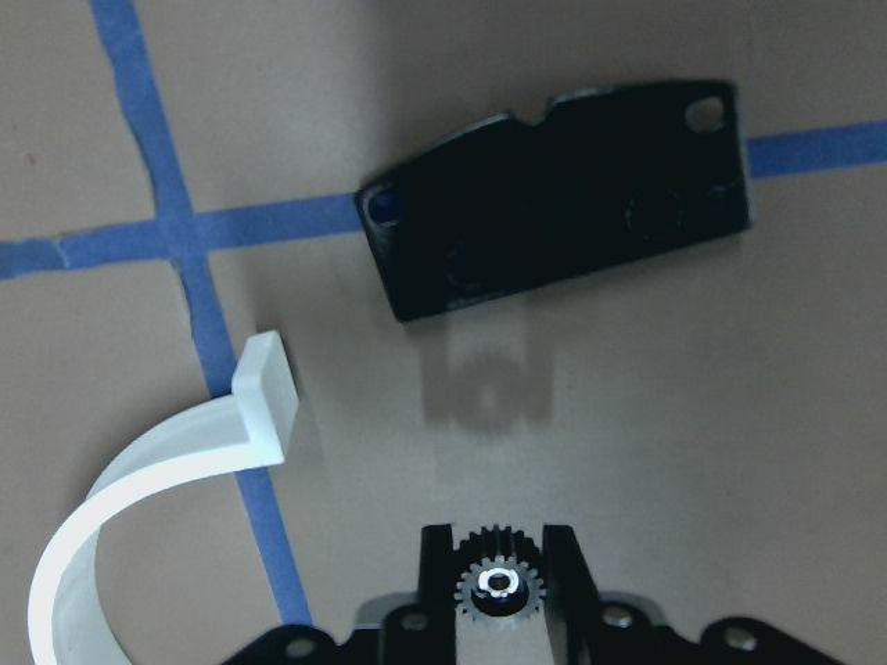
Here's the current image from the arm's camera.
(1) When the white arc strip is dragged toward the photo's centre, which side of it trails, right or left?
Solution: left
(2) If you counted objects on each side of the photo's vertical midline, which side's count, right or left, would include the white arc strip?
Solution: left
